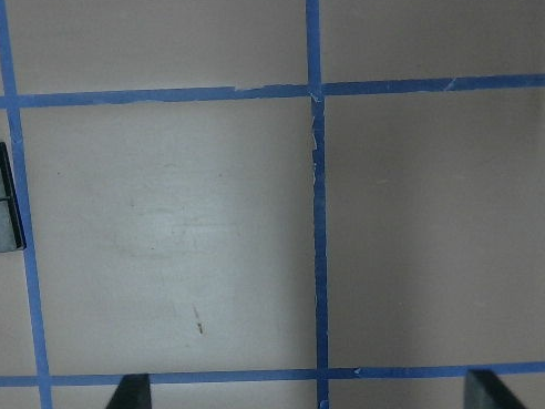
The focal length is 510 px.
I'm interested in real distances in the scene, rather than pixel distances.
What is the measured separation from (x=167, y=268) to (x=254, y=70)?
0.176m

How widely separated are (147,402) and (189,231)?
0.284m

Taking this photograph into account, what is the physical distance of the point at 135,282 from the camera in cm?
43.0

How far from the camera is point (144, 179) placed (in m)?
0.413

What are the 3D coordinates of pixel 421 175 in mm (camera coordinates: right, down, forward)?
(119, -23, 413)

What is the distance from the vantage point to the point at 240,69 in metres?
0.398

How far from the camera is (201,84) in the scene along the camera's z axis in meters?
0.400

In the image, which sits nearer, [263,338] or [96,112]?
[96,112]

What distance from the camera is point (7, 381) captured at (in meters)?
0.446

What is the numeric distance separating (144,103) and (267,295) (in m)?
0.185

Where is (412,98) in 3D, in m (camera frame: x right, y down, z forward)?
(0.109, -0.083, 0.402)

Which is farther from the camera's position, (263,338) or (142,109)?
(263,338)

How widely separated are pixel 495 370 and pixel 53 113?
1.391ft

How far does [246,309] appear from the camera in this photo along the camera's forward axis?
43.4cm

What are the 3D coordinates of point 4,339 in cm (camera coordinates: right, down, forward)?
(-23.0, 11.6, 43.9)

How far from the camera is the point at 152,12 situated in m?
0.390

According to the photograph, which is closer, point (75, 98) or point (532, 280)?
point (75, 98)

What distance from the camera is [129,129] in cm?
40.6

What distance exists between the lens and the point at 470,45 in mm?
394

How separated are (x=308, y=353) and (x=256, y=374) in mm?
49

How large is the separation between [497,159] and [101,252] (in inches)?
12.99
